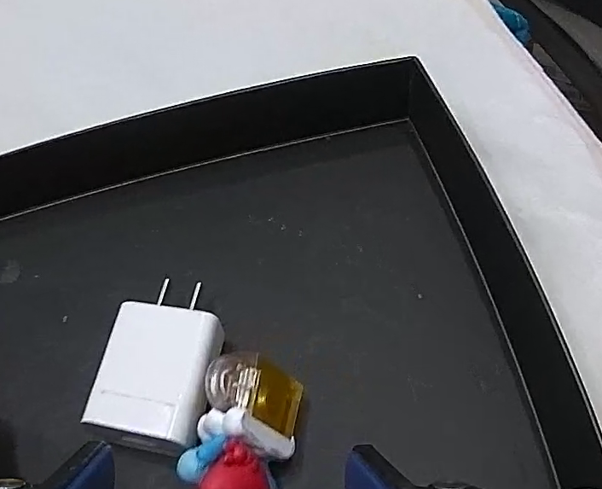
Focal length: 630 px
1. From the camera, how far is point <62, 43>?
341 mm.
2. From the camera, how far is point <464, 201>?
222 mm.
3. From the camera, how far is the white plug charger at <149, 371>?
185 mm.
